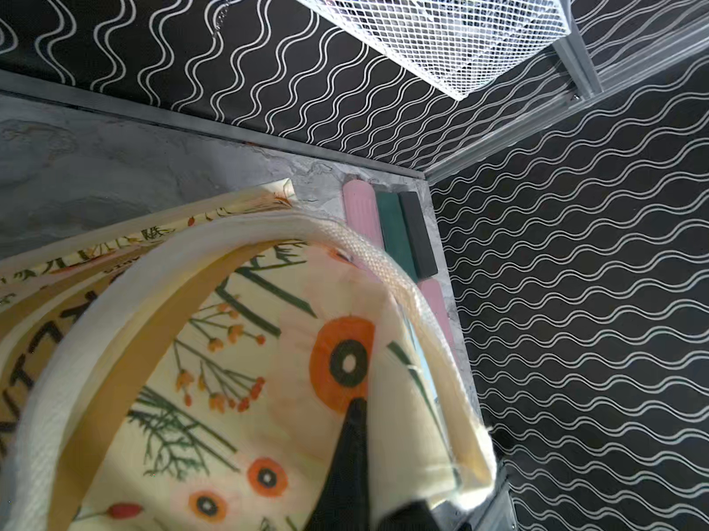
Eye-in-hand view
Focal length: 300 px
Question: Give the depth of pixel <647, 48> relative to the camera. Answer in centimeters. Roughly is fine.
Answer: Its depth is about 48 centimeters.

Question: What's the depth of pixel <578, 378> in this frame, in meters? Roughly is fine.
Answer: Roughly 0.62 meters from the viewpoint.

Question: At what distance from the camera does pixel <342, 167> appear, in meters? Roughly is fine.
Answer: About 0.60 meters.

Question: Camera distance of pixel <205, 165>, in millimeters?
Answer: Roughly 423 millimeters from the viewpoint.

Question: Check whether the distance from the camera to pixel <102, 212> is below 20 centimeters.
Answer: No

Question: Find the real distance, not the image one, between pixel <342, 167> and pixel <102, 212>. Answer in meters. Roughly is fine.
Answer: That's roughly 0.38 meters.

